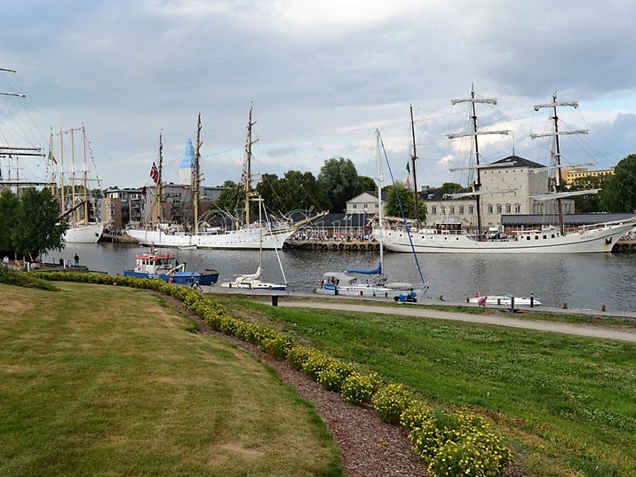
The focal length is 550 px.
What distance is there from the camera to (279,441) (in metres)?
9.49

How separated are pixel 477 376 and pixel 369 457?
9218 mm

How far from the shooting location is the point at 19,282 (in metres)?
25.5

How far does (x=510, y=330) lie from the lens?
24884mm

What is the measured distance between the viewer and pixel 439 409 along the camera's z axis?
1201cm

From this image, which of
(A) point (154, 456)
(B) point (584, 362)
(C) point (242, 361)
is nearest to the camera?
(A) point (154, 456)

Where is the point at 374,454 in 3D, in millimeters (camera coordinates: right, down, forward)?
(961, 3689, 9378)

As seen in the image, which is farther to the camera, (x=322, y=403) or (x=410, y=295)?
(x=410, y=295)

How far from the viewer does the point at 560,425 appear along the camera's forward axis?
43.6 feet

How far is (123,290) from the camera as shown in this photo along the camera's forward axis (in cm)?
2973

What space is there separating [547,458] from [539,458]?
12.2 inches

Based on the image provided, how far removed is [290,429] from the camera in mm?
10173

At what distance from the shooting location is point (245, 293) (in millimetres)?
38003

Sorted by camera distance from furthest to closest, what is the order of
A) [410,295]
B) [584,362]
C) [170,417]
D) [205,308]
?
[410,295], [205,308], [584,362], [170,417]

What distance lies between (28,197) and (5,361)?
47910 millimetres

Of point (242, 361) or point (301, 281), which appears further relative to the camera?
point (301, 281)

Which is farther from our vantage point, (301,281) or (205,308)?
(301,281)

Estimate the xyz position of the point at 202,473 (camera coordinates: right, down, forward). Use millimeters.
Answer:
(-1688, 3455, 8012)

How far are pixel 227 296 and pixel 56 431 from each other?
27288mm

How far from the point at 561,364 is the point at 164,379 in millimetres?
13885

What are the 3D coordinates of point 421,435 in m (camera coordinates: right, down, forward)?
(1.73, 3.31, 9.22)

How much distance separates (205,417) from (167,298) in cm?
1972

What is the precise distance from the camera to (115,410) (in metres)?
10.1
